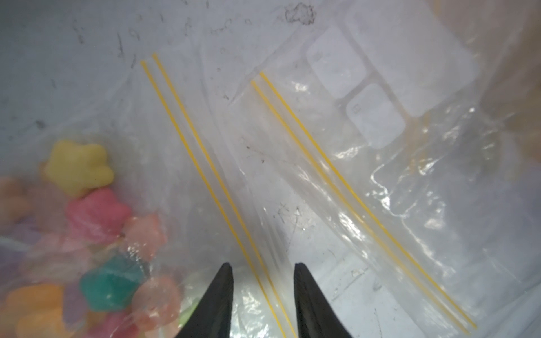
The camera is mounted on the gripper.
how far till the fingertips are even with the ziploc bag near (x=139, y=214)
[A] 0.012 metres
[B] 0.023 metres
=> A
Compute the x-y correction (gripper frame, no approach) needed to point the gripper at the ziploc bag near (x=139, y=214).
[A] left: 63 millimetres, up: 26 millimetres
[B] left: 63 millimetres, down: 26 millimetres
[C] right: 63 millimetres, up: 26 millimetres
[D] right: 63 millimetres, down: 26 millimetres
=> A
